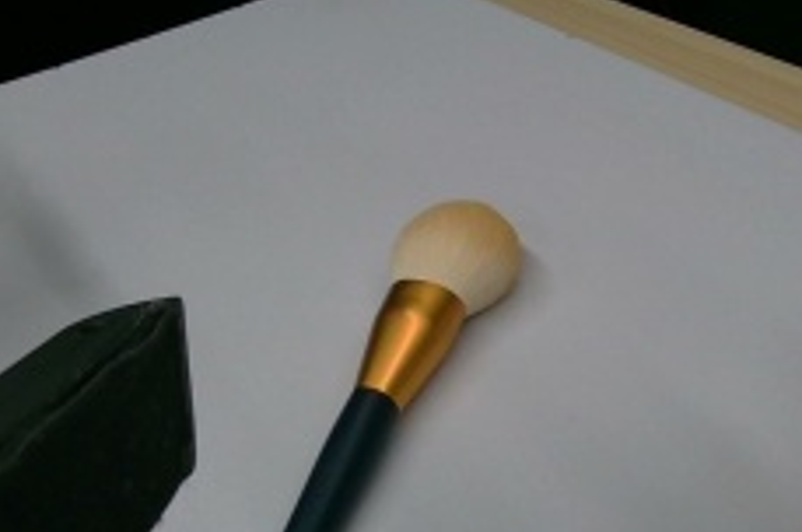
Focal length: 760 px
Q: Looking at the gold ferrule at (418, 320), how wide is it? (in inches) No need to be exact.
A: 1
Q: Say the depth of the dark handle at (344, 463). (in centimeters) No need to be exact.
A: 22
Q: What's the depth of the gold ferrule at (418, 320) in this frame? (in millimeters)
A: 258
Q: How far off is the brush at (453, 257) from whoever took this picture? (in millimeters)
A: 272
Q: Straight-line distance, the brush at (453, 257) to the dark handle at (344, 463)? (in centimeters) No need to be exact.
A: 8
